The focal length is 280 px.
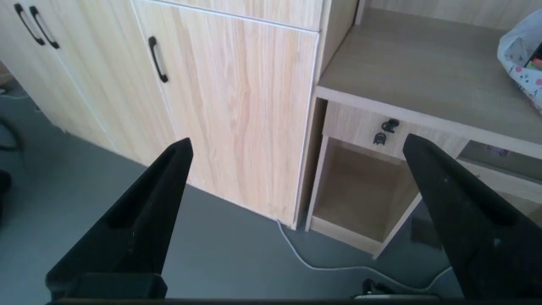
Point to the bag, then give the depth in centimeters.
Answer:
(524, 42), 58.2 centimeters

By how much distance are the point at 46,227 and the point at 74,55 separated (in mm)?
768

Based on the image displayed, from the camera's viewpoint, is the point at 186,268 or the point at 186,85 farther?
the point at 186,268

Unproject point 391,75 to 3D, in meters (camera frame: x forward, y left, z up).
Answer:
(0.610, -0.266, 0.184)

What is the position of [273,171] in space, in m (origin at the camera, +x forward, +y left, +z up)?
(0.858, -0.003, -0.042)

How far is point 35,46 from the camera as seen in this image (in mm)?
930

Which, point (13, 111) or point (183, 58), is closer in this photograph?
point (183, 58)

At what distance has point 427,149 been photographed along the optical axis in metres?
0.114

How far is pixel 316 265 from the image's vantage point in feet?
3.413

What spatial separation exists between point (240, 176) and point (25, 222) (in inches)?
39.79

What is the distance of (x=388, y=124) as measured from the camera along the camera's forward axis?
1.885 ft

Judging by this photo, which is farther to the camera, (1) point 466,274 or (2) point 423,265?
(2) point 423,265

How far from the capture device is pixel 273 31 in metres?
0.535

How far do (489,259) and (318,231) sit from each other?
107.0 centimetres

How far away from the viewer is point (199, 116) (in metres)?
0.817

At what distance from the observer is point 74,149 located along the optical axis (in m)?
1.445

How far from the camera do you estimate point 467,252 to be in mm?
88

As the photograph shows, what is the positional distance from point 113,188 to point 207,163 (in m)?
0.611
